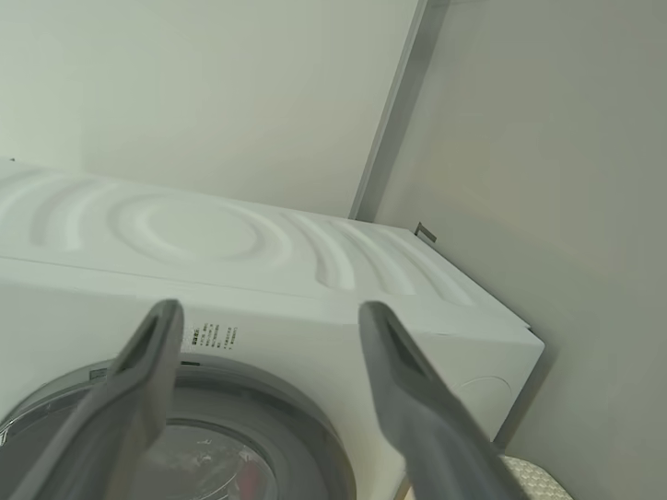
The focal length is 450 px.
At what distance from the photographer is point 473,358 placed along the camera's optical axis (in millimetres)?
583

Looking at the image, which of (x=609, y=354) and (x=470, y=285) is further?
(x=470, y=285)

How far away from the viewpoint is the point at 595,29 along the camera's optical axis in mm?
683

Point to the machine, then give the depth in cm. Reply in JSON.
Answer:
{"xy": [181, 235], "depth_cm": 63.8}

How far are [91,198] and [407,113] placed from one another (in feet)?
2.472

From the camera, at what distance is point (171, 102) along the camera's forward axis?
974mm

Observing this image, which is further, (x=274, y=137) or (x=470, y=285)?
(x=274, y=137)

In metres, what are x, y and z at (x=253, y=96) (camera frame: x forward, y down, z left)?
(1.014, -0.334, 0.177)

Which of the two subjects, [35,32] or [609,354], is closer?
[609,354]

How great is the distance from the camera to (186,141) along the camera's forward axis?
1.006 metres

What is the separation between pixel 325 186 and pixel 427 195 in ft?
0.790

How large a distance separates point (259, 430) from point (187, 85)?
0.754 meters

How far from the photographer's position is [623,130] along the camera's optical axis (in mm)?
612

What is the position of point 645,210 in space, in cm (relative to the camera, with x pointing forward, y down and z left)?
(56.1, -4.1, -34.0)

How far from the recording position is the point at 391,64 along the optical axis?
1.060m

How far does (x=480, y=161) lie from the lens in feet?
2.832

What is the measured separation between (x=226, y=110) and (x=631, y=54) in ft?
2.321

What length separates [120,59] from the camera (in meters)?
0.918
